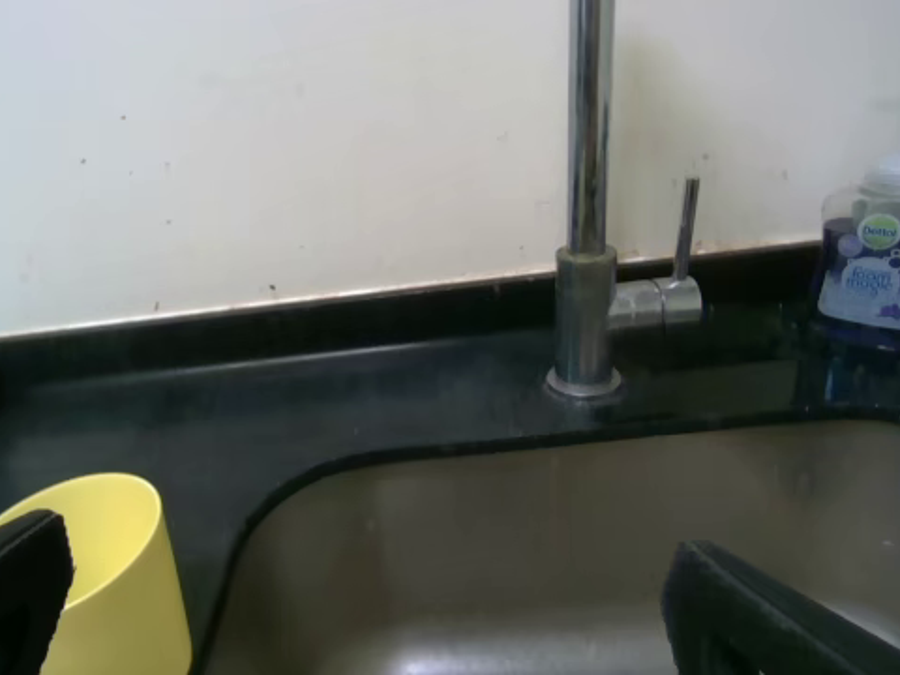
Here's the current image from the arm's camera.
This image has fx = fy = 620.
[request] If the camera fired its flash, would the faucet catch less of that light than the yellow cup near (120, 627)?
Options: yes | no
[reply] yes
[request] If the camera's near clipping plane were pushed steadily outward, which of the yellow cup or the faucet would get clipped first?
Options: the faucet | the yellow cup
[reply] the yellow cup
[request] If this photo were rotated a quarter turn clockwise, would the faucet end up below or above the yellow cup?
Options: above | below
[reply] below
[request] Poking the faucet so it drifts away from the yellow cup: right or left side, as the camera sees it?
Options: right | left
[reply] left
